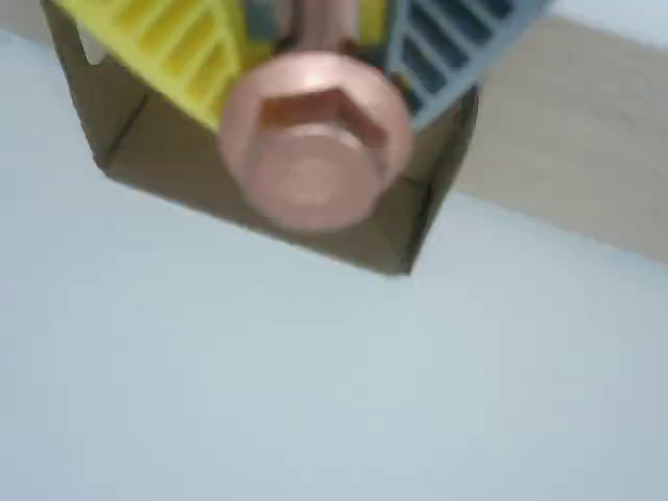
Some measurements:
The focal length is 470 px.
So how far is the point at 486,238 from the point at 206,326?
[a] 9.4 centimetres [b] 20.2 centimetres [c] 43.3 centimetres [d] 4.4 centimetres
[b]
What's the camera depth reading for the point at 168,414?
[a] 31.4 centimetres [b] 11.1 centimetres [c] 18.7 centimetres [d] 6.6 centimetres
[a]
Could you estimate how far the point at 68,329 is from the camera?
[a] 18.4 centimetres [b] 6.2 centimetres [c] 10.7 centimetres [d] 31.8 centimetres
[d]
Please tell me the depth of the point at 96,400 as seen from the camera.
[a] 31.5 centimetres [b] 15.3 centimetres [c] 65.1 centimetres [d] 7.4 centimetres
[a]
Can you measure the point at 168,414 to the point at 355,395?
[a] 17.7 centimetres [b] 25.4 centimetres [c] 8.7 centimetres [d] 12.4 centimetres
[d]
Estimate the true distance between the point at 68,329 and the point at 663,387.
[a] 40.3 centimetres [b] 20.8 centimetres
[a]
camera to the point at 663,387 distance pls
[a] 10.6 centimetres [b] 15.3 centimetres [c] 22.2 centimetres [d] 32.2 centimetres
[d]
Guess how far the point at 355,395 is from the lens.
[a] 52.0 centimetres [b] 31.8 centimetres [c] 19.5 centimetres
[b]
